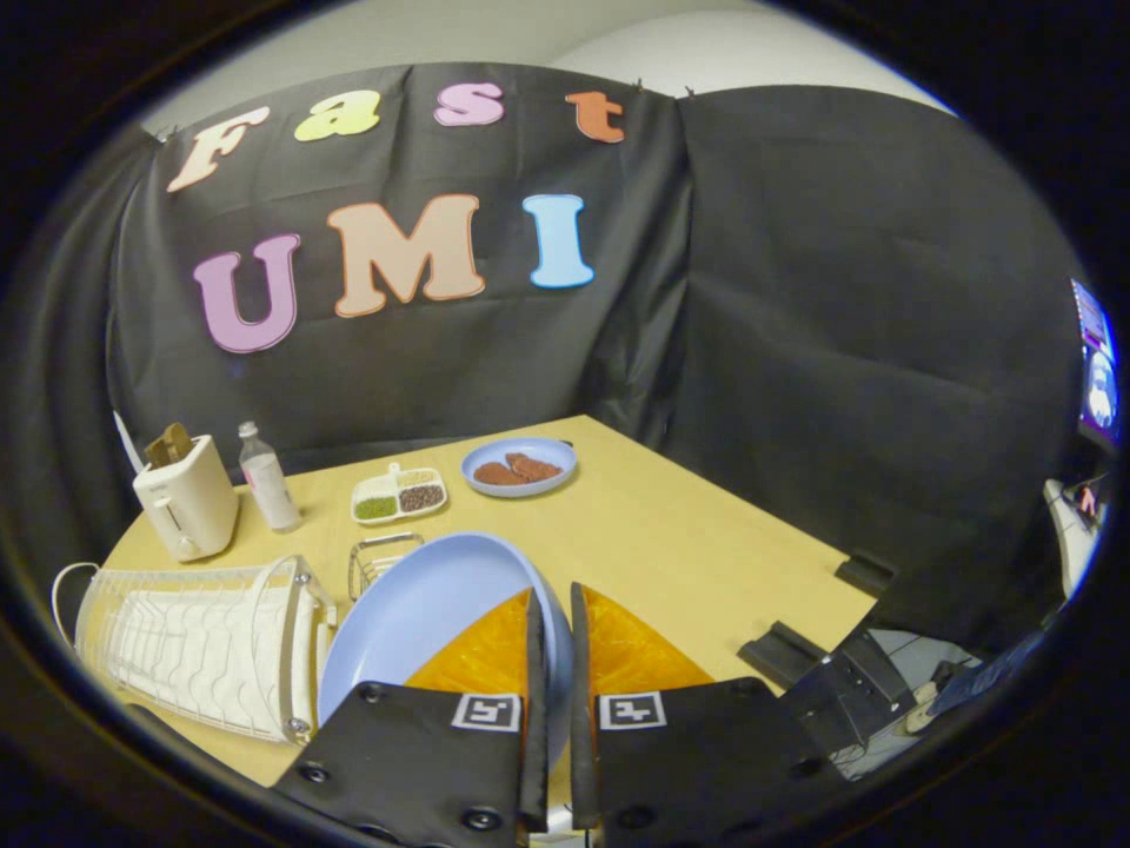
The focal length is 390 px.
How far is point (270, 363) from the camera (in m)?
0.683
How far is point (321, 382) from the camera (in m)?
0.752
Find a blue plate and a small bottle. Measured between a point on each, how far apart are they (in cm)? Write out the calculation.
Blue plate: at (551, 451), depth ≈ 69.1 cm
Small bottle: at (258, 457), depth ≈ 43.9 cm
Offset across the image ≈ 42.9 cm
Depth offset = 69.1 − 43.9 = 25.2 cm
Straight-line distance = √(offset across the image² + depth offset²) = √(42.9² + 25.2²) = 49.8 cm
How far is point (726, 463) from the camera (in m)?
1.023
